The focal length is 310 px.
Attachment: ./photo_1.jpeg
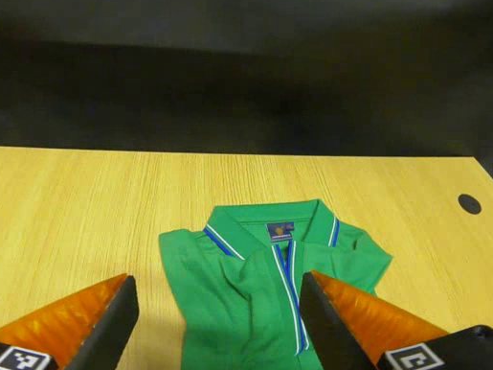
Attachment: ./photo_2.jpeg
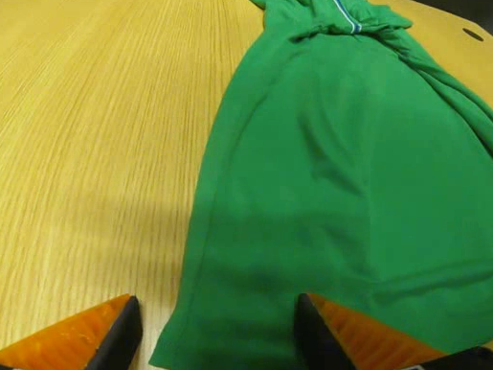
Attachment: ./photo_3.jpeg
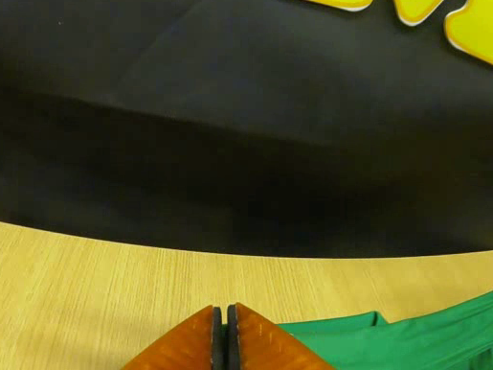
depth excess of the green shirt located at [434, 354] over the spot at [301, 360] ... 16.1 centimetres
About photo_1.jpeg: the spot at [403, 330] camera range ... 8.5 centimetres
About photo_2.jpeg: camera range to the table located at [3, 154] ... 14.7 centimetres
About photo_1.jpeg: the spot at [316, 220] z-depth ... 35.7 centimetres
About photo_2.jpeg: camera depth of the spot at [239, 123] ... 18.1 centimetres
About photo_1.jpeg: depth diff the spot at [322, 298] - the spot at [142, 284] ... -18.6 centimetres
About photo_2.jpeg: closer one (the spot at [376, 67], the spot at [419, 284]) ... The spot at [419, 284]
